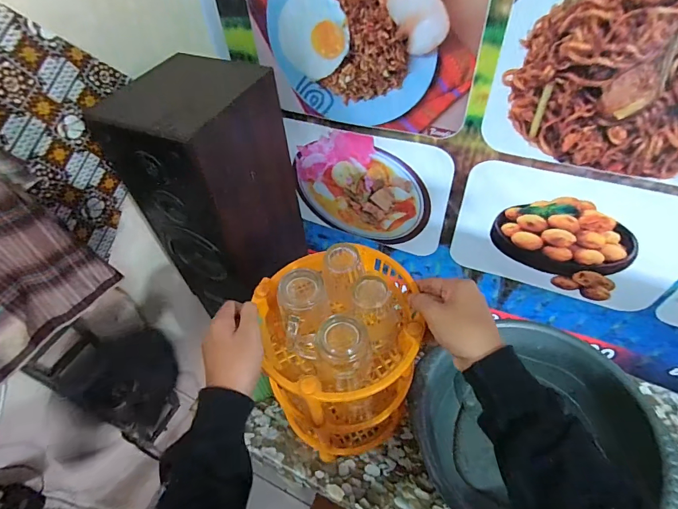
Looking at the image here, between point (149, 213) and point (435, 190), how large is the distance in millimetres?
751

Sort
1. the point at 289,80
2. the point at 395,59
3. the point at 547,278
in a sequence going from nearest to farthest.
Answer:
the point at 395,59, the point at 289,80, the point at 547,278

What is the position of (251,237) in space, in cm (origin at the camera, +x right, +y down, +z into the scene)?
(-20.6, -4.0, 90.6)

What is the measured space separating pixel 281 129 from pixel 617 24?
2.181ft

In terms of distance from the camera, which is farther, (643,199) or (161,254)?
(161,254)

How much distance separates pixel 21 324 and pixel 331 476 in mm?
601

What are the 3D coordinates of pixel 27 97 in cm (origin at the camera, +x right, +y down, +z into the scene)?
(-56.7, -28.6, 69.5)

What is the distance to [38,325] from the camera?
2.234 ft

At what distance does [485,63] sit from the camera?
794 millimetres

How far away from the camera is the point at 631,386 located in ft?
1.952

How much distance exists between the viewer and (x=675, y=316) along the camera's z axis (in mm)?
1073

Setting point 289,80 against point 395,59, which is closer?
point 395,59

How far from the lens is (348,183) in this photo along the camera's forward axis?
1203mm

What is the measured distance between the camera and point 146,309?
1087 millimetres

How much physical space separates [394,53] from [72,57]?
2.164 feet

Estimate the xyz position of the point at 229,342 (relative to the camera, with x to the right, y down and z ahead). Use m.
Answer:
(-0.126, 0.101, 0.442)

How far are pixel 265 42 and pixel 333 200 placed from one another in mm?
510

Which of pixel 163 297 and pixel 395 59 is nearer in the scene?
pixel 395 59

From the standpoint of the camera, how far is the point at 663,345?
1.165m

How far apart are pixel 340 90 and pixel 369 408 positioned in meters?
0.769

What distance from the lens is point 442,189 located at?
3.543 ft

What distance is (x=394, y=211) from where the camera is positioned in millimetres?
1217

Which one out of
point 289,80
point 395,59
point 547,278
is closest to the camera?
point 395,59
